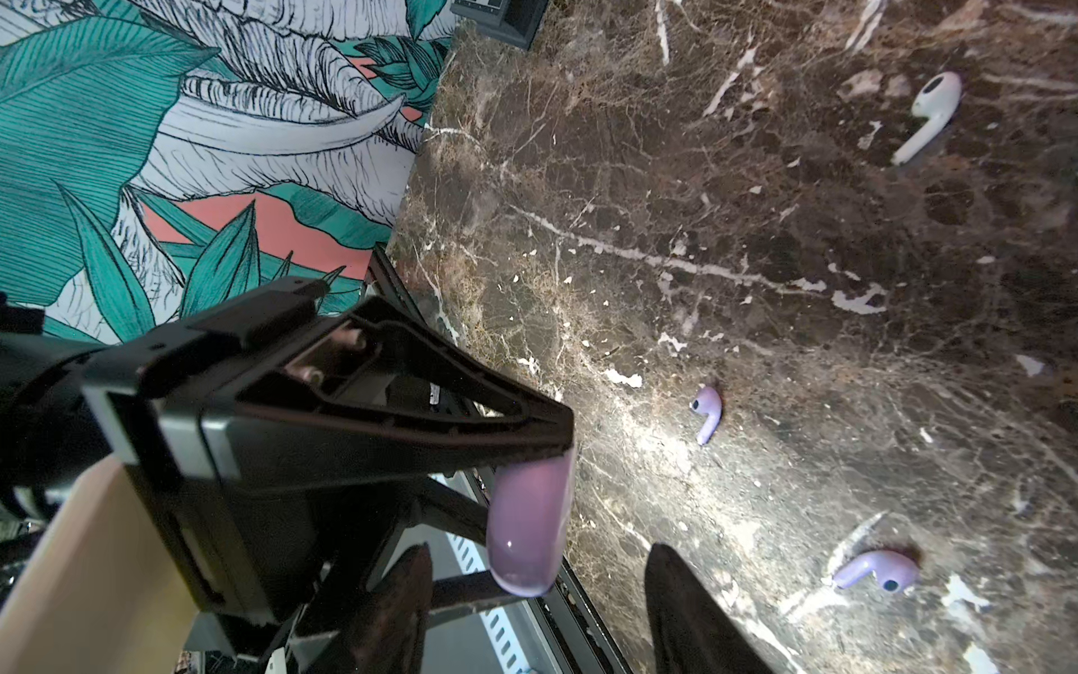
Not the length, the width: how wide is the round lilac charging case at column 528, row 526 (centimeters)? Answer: I'd put it at 2.1 cm.
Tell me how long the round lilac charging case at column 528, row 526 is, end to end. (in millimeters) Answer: close to 36 mm
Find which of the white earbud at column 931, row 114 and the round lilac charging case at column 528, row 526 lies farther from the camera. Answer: I think the white earbud.
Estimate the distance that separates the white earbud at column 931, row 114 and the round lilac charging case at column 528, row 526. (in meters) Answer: 0.232 m
